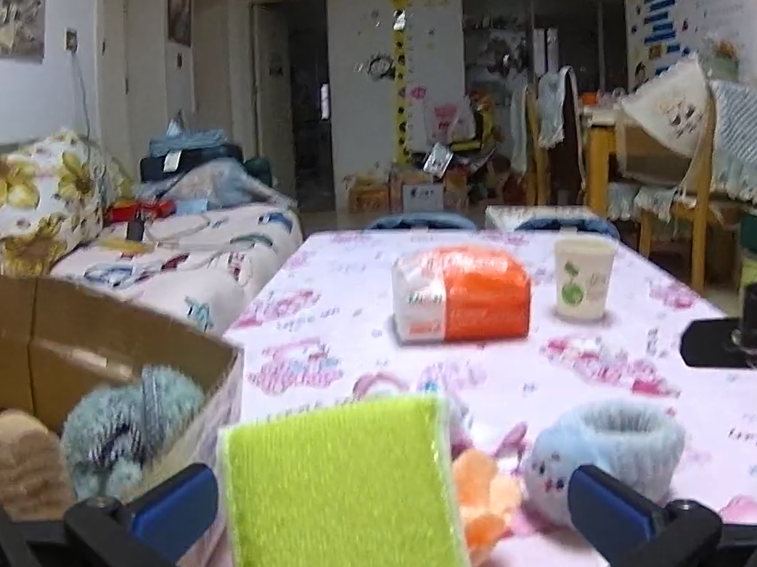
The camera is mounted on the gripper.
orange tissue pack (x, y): 461,299
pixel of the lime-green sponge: 345,509
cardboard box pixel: 0,342
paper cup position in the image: 584,277
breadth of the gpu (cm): Gpu not found.
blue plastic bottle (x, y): Not in this picture.
